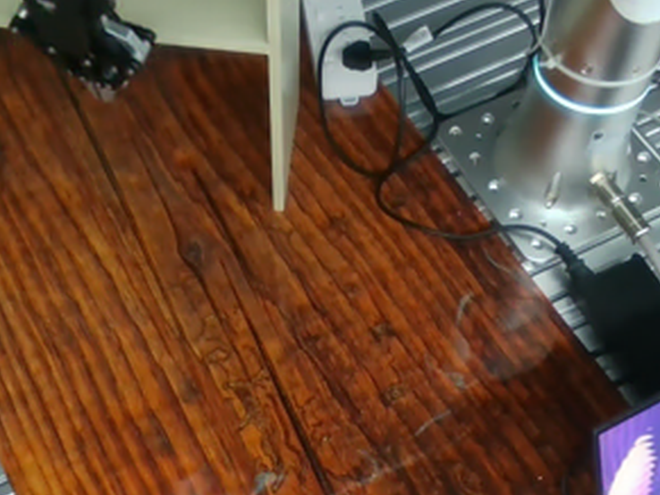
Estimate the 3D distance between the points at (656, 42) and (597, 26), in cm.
6.7
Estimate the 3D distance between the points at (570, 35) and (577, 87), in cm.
6.0
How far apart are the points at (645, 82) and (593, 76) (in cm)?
7.0
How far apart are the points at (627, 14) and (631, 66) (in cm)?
7.3
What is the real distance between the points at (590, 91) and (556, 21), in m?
0.079
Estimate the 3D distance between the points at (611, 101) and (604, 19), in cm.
11.0
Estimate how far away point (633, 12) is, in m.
0.959
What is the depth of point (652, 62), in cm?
103.6
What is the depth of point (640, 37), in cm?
99.0
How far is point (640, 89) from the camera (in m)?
1.074
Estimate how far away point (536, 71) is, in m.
1.100
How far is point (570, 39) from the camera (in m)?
1.019
